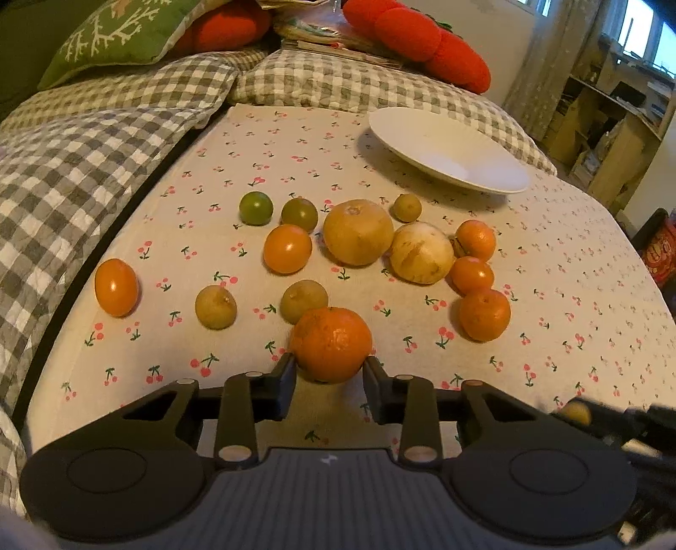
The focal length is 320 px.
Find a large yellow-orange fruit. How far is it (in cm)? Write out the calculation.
Position in the image: (358, 232)
Edge pixels: (333, 207), (381, 255)
Size in pixels = sqrt((381 - 333)^2 + (255 - 207)^2) = 68 px
True size ≈ 4.9 cm
Depth = focal length * true size / size in pixels = 320 * 4.9 / 68 = 23.1 cm
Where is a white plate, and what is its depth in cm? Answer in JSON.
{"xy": [451, 151], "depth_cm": 38.4}
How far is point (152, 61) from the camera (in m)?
0.318
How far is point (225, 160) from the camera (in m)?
0.308
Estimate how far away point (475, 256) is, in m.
0.244
